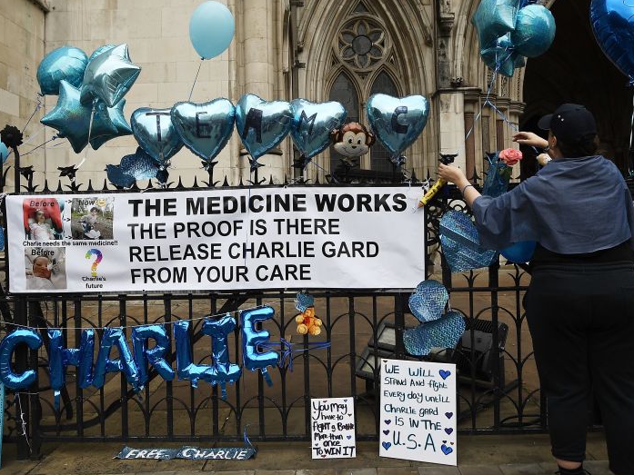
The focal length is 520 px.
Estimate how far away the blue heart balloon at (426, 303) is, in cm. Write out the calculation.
Edge pixels: (428, 279), (428, 322)
True size ≈ 28.8 cm
Size in pixels = 322 - 279 = 43 px
Depth = focal length · true size / size in pixels = 520 · 28.8 / 43 = 348.3 cm
